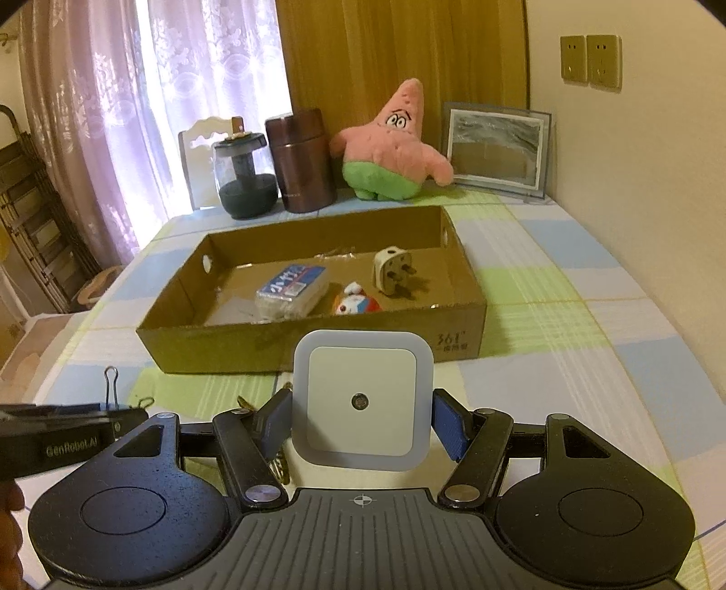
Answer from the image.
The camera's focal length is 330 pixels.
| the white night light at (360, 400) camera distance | 0.134 m |
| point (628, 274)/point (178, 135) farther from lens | point (178, 135) |
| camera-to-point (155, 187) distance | 1.473 m |
